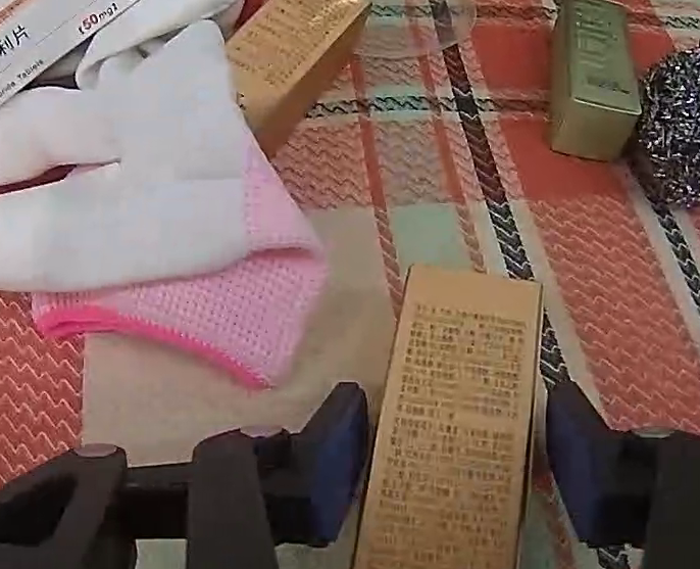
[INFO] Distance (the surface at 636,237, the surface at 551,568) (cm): 10.1
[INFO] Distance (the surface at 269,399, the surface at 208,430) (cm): 1.6
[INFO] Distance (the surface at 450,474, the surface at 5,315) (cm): 12.2
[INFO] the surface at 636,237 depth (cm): 20.6
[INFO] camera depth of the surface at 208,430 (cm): 16.9
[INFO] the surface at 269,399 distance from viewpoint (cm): 17.4
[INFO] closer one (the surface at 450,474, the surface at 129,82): surface at 450,474
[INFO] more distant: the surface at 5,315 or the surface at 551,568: surface at 5,315
